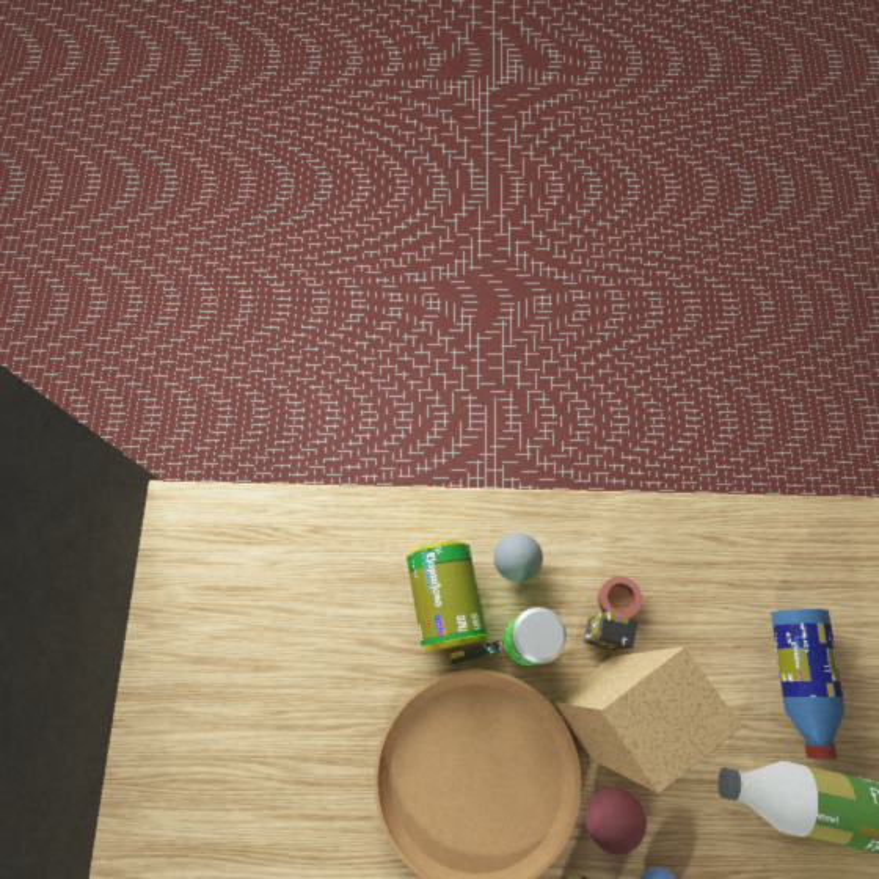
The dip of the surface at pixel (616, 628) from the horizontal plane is 0 degrees.
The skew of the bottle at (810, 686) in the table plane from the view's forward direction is 1 degree.
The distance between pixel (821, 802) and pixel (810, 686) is 11.1 cm.
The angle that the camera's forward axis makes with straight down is 18 degrees.
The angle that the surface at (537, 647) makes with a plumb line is 89 degrees.
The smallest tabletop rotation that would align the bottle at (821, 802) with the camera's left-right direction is 12 degrees.
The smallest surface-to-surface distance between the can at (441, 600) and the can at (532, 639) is 2.0 cm.
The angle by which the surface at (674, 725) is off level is 0 degrees.
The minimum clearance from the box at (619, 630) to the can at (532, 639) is 4.0 cm.
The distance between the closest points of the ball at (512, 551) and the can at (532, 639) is 3.8 cm.
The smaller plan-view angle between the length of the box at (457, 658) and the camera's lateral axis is 15 degrees.
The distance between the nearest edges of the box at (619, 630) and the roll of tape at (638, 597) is 0.8 cm.
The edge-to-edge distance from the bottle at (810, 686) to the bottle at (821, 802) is 0.9 cm.
